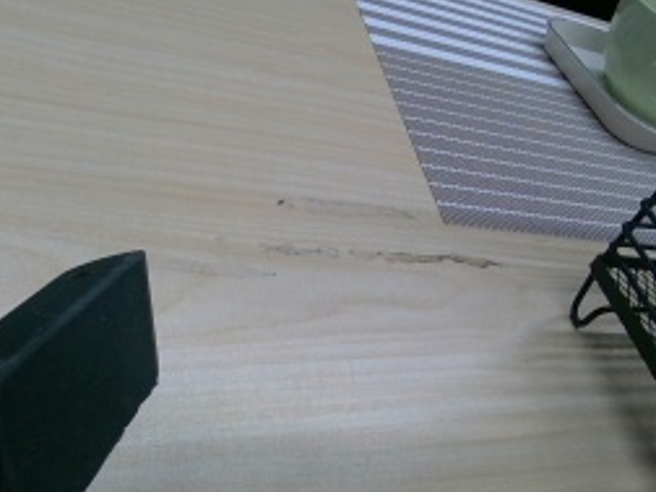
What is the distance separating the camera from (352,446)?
162mm

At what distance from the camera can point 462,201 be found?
0.839 feet

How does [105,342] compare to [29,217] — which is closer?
[105,342]

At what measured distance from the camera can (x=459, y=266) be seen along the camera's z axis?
22.5 centimetres

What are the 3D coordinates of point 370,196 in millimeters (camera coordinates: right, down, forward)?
(19, -21, 240)

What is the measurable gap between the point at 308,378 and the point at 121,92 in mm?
148

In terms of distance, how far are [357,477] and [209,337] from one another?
6.0 centimetres

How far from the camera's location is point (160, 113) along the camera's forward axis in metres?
0.238

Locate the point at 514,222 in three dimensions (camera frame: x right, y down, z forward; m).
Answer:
(0.087, -0.011, 0.257)

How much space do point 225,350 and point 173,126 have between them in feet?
0.350

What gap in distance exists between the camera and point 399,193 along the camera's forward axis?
0.246 metres

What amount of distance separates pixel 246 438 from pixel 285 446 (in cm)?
1.1

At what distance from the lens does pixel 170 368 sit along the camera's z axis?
0.538 feet

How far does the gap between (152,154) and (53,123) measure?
0.037 meters

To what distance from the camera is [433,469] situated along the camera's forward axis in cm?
16.3

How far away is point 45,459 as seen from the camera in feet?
0.218

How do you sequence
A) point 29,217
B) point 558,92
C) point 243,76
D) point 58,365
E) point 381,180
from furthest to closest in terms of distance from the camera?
point 558,92 → point 243,76 → point 381,180 → point 29,217 → point 58,365

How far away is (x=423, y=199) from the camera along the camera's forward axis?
9.78 inches

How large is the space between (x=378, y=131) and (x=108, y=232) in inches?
5.50

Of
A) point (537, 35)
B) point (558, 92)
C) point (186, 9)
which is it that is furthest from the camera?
point (537, 35)

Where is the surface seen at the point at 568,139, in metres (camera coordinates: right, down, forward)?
(0.146, -0.065, 0.330)

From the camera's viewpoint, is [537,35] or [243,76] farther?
[537,35]

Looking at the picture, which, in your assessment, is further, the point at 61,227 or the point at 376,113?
the point at 376,113
